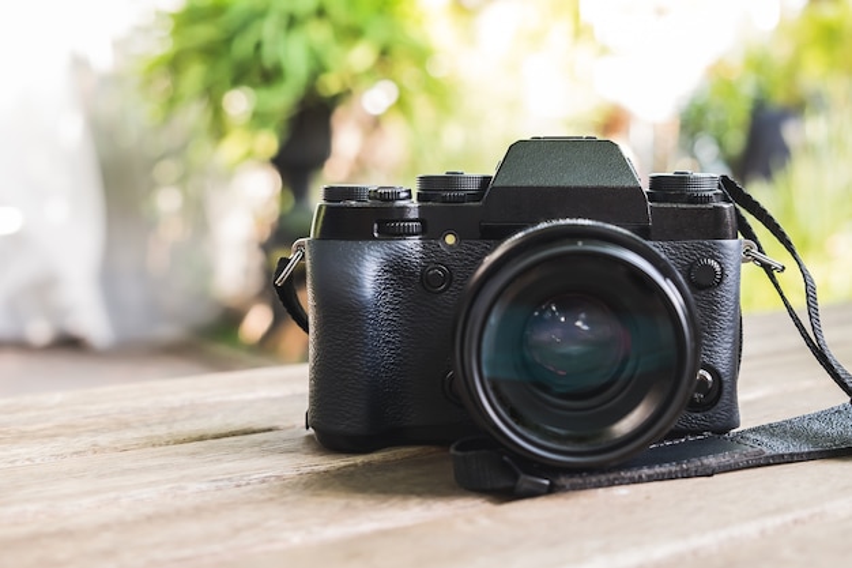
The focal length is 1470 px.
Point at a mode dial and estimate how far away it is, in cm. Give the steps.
Location: (452, 187)
Edges: (417, 190), (487, 185)
Span in the image = sqrt((487 - 417)^2 + (190 - 185)^2) = 70 px
Physical span ≈ 2.2 cm
Distance from the camera = focal length * physical span / span in the image = 1470 * 2.2 / 70 = 46.2 cm
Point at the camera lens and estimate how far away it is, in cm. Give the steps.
Location: (576, 343)
Edges: (546, 224), (609, 463)
Span in the image = sqrt((609 - 546)^2 + (463 - 224)^2) = 247 px
Physical span ≈ 7.0 cm
Distance from the camera = focal length * physical span / span in the image = 1470 * 7.0 / 247 = 41.7 cm
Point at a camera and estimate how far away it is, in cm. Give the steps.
Location: (527, 305)
Edges: (310, 318), (735, 297)
Span in the image = sqrt((735 - 310)^2 + (318 - 297)^2) = 426 px
Physical span ≈ 12.6 cm
Distance from the camera = focal length * physical span / span in the image = 1470 * 12.6 / 426 = 43.5 cm
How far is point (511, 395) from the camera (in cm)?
41.3
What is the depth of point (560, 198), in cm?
43.3
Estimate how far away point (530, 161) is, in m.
0.438
